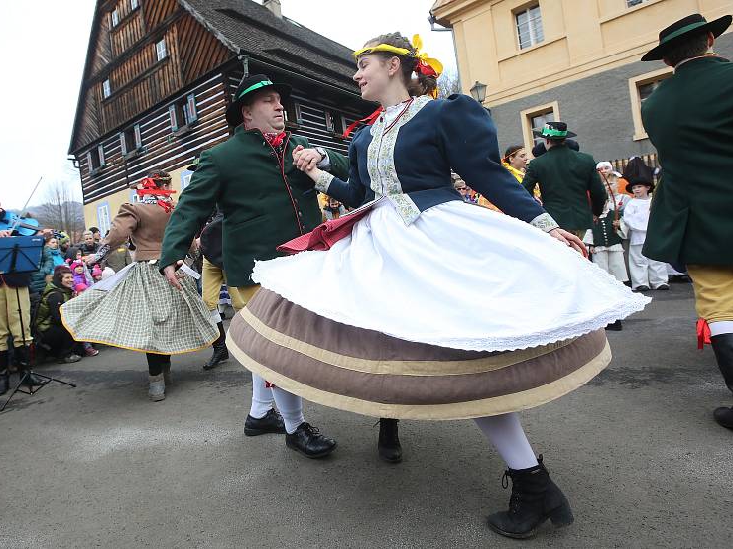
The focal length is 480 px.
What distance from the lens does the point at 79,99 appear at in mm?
22450

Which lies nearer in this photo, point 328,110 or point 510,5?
point 510,5

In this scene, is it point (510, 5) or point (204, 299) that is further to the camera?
point (510, 5)

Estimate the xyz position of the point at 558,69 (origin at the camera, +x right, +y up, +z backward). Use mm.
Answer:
(5739, 6116, -14619)

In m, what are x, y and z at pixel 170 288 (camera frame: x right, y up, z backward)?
(-1.82, -0.13, -4.43)

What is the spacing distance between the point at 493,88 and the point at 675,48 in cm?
1420

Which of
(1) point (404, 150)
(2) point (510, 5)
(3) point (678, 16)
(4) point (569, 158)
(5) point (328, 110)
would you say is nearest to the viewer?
(1) point (404, 150)

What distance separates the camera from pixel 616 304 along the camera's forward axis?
5.00ft

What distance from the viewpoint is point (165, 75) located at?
58.1 feet

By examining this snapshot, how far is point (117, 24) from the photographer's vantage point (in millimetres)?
20023

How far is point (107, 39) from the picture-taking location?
20.8 meters

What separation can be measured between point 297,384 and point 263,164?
1.59 m

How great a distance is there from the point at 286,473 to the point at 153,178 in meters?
3.57

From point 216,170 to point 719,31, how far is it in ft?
9.85

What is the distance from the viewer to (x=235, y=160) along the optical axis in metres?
2.79

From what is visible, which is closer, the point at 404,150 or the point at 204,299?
the point at 404,150

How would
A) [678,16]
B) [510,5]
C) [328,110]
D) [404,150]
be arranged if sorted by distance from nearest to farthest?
1. [404,150]
2. [678,16]
3. [510,5]
4. [328,110]

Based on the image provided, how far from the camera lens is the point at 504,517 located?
184 cm

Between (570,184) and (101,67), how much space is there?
23.0 m

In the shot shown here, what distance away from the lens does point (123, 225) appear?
427cm

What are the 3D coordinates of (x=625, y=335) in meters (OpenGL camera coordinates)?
(2.50, -0.59, -4.74)

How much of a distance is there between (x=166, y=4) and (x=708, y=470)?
2049cm

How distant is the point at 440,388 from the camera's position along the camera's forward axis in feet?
4.95
